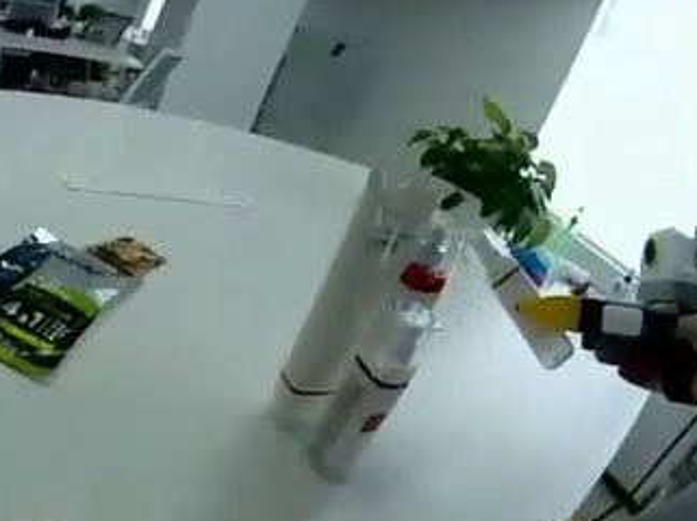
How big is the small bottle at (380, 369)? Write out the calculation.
Physical size ≈ 15.4 cm
Opposite edges: (324, 476), (437, 265)
Size in the image = √((437 - 324)² + (476 - 265)²) = 239 px
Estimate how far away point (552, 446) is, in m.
0.441
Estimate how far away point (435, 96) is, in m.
2.654
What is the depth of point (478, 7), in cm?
233.6
